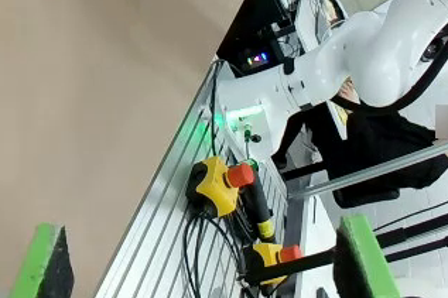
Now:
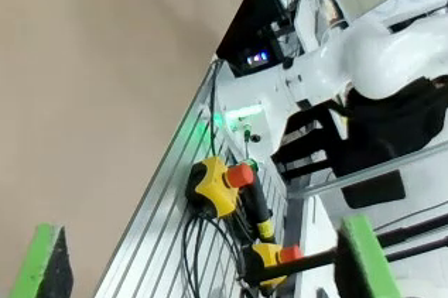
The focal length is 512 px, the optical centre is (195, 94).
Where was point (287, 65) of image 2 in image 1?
[287, 66]
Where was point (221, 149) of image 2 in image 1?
[221, 149]
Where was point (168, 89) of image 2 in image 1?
[169, 89]
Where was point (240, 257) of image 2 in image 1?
[241, 257]
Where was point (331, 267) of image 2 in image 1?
[330, 267]
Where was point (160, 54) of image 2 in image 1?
[160, 54]
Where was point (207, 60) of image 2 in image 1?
[207, 60]
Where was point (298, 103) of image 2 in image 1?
[299, 104]
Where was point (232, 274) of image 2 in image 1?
[232, 274]
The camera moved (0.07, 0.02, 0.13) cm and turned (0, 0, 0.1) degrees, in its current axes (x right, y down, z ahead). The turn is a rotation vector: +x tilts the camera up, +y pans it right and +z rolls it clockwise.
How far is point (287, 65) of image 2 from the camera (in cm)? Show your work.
Same point in image 1: (287, 66)
Lens distortion: small
Corrected for the turn = (287, 66) rotated by (0, 0, -0.1) degrees = (287, 66)
Parallax in y = 66 − 65 = 1 px, too small to triangulate
Depth ≈ 107.1 cm
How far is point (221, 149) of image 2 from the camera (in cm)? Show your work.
Same point in image 1: (221, 149)
Lens distortion: small
Corrected for the turn = (221, 149) rotated by (0, 0, -0.1) degrees = (221, 149)
Parallax in x = 221 − 221 = 0 px, too small to triangulate
Depth ≈ 101.0 cm
